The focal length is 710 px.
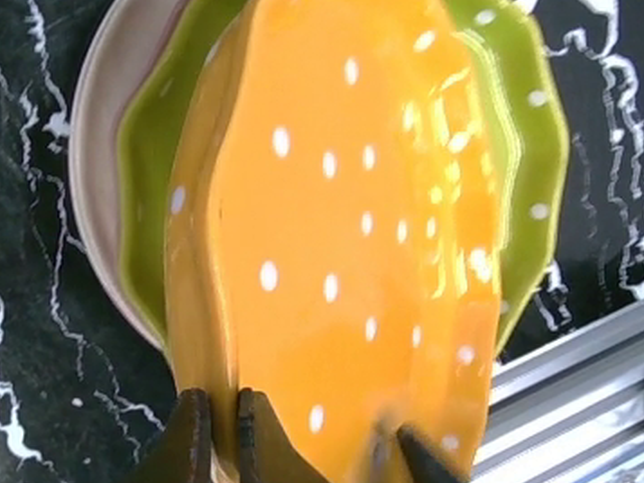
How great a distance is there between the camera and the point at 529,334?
1.320 feet

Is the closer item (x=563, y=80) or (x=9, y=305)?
(x=9, y=305)

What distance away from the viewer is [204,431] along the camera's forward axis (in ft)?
0.362

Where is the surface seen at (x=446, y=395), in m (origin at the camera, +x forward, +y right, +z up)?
(0.254, 0.044, -0.056)

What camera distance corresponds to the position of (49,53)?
26.6 centimetres

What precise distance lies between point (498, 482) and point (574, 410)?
0.064 meters

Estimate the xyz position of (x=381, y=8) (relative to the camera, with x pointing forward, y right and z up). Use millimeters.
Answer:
(222, 17, 70)

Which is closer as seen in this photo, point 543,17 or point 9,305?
point 9,305

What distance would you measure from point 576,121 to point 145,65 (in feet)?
0.750

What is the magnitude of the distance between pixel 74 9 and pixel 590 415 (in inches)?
14.38

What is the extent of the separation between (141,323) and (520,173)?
174 millimetres

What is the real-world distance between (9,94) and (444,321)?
18.4cm

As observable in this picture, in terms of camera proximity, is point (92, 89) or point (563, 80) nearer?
point (92, 89)

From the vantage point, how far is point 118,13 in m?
0.254

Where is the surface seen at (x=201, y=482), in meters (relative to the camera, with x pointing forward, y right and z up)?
(0.092, -0.016, -0.033)

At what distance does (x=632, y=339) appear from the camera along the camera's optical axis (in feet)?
1.449

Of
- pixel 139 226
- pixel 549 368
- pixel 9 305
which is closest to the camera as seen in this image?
pixel 139 226

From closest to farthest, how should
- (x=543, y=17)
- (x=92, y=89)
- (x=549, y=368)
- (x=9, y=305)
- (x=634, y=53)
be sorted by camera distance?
1. (x=92, y=89)
2. (x=9, y=305)
3. (x=543, y=17)
4. (x=634, y=53)
5. (x=549, y=368)

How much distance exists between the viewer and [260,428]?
0.112 meters

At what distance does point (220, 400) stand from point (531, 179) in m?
0.222

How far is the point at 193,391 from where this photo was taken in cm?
13.1

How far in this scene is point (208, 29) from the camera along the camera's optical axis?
230 mm

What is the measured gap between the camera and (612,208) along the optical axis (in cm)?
40.6
